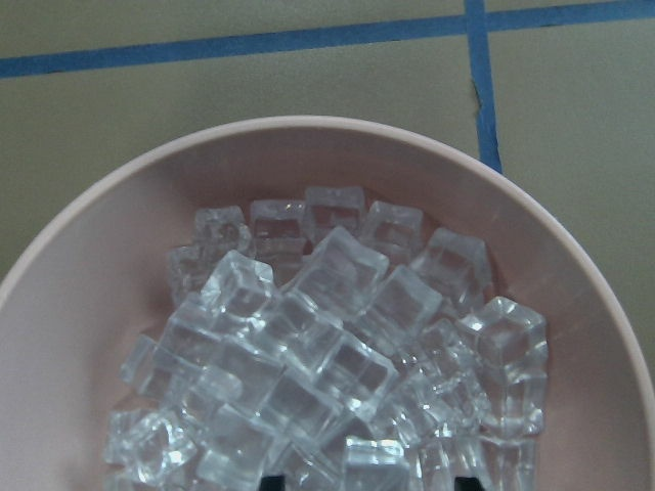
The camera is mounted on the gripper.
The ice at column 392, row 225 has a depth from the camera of 17.5 cm.
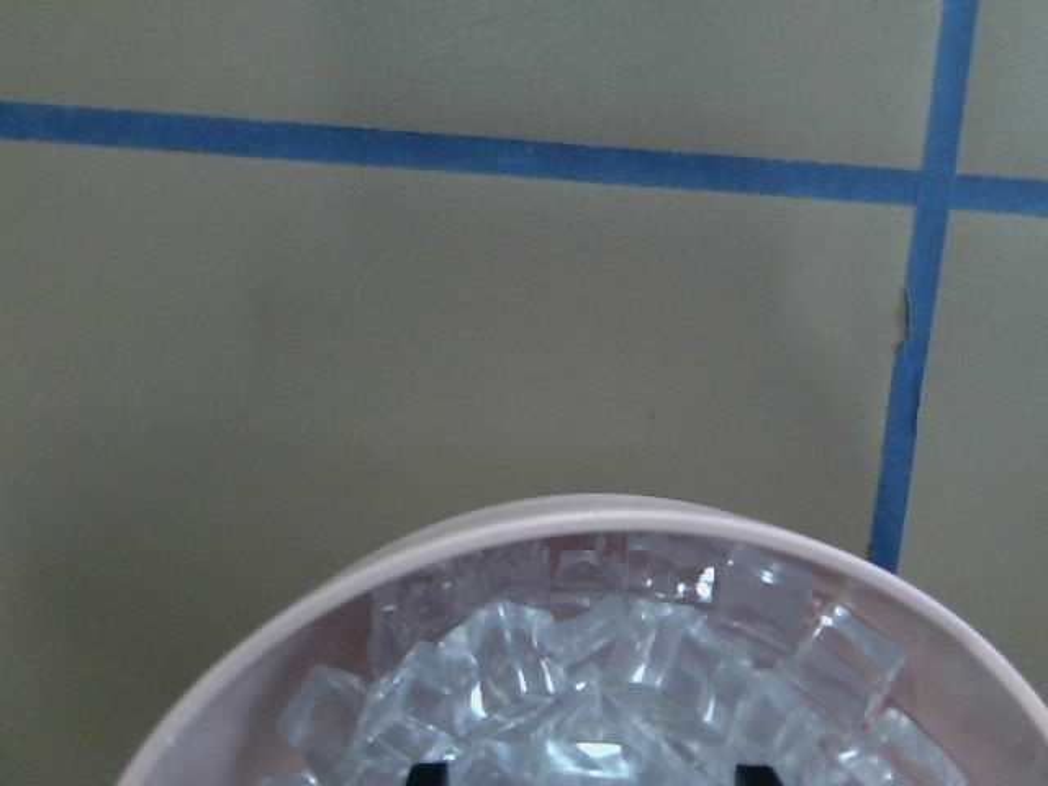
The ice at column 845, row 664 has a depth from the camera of 17.6 cm.
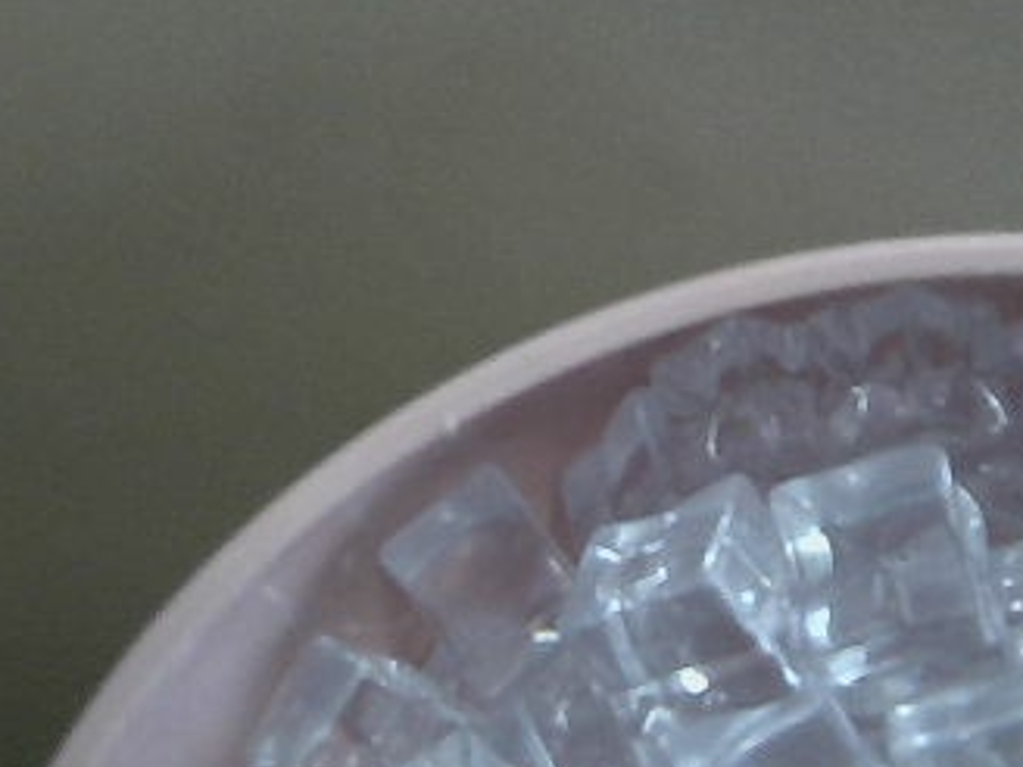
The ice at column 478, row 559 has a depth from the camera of 19.0 cm.
